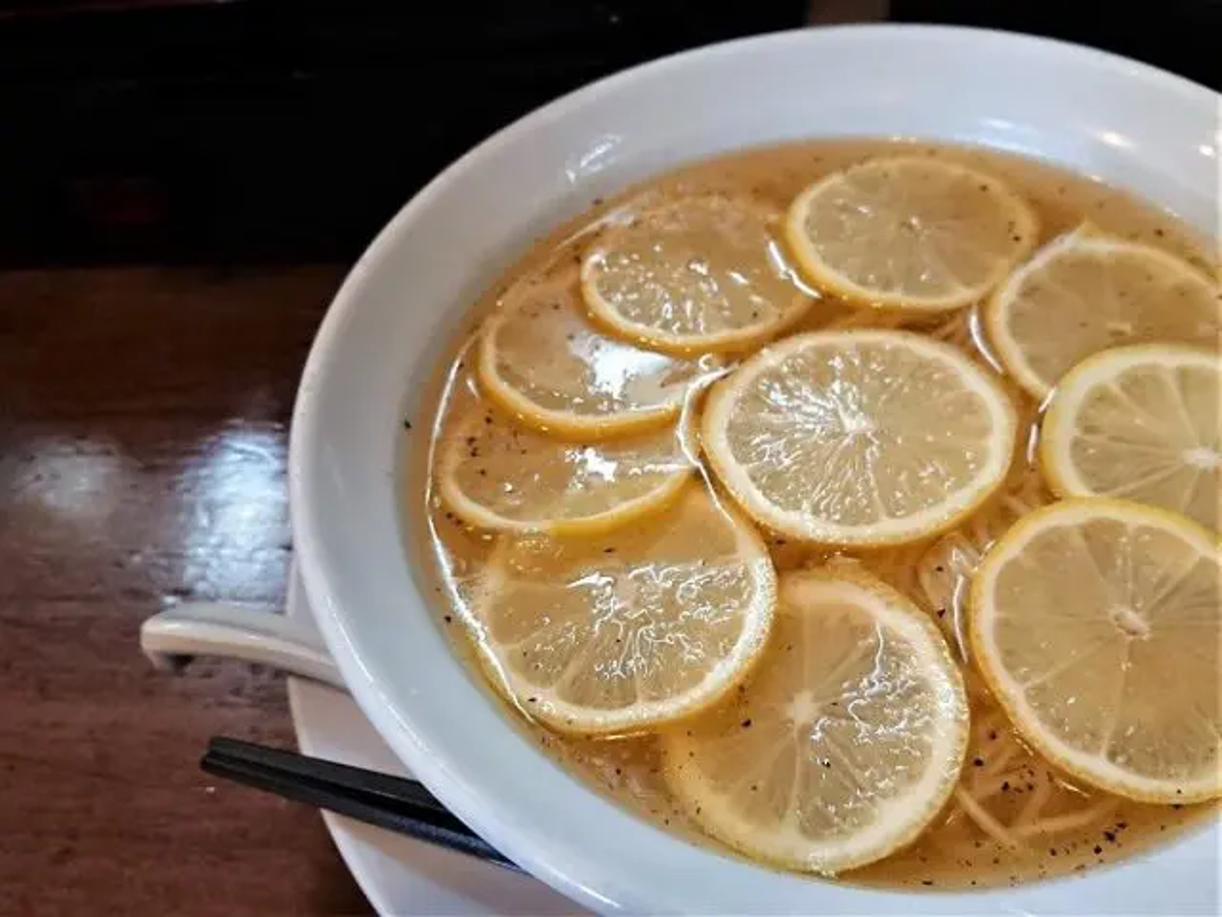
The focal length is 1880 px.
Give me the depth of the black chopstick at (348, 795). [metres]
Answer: The camera is 0.348 m from the black chopstick at (348, 795).
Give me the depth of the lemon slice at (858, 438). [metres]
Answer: The camera is 0.373 m from the lemon slice at (858, 438).
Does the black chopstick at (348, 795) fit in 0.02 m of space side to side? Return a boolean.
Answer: true
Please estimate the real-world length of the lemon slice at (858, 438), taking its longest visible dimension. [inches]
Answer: Around 2.4 in long.
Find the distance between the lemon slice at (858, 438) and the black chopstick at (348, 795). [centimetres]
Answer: Estimated: 12.1 cm.
